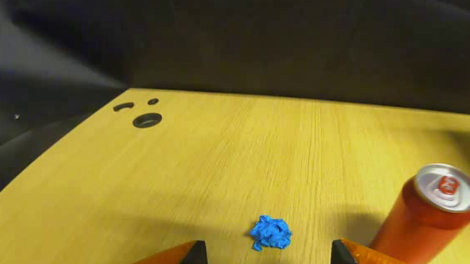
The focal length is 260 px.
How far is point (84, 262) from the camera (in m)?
0.176
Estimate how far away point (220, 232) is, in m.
0.234
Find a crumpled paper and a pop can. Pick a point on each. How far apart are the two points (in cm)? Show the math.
Crumpled paper: at (270, 232), depth ≈ 22.4 cm
Pop can: at (425, 216), depth ≈ 15.2 cm
Offset in the image plane ≈ 11.4 cm
Depth offset = 22.4 − 15.2 = 7.2 cm
Straight-line distance = √(offset in the image plane² + depth offset²) = √(11.4² + 7.2²) = 13.5 cm
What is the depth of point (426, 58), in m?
0.373
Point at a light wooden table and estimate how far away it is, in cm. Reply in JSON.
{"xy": [201, 170], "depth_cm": 31.3}
